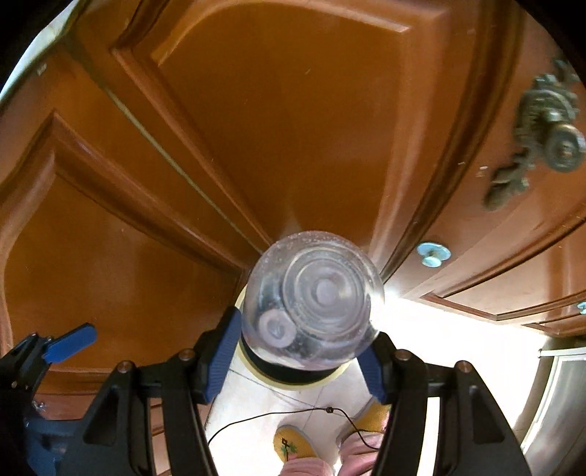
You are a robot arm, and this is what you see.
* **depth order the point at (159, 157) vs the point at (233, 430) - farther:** the point at (233, 430)
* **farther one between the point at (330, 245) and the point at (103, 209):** the point at (103, 209)
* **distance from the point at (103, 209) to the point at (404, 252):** 349 mm
